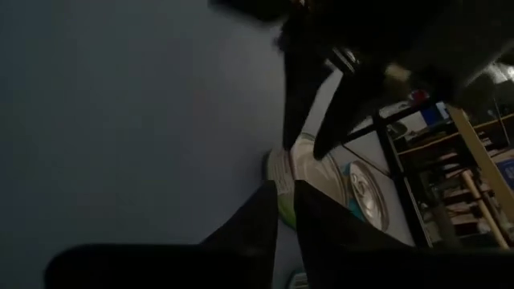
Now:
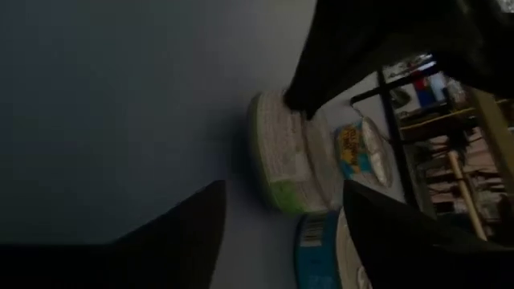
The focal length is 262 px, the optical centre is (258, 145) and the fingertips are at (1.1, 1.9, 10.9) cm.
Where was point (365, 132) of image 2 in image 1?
[352, 175]
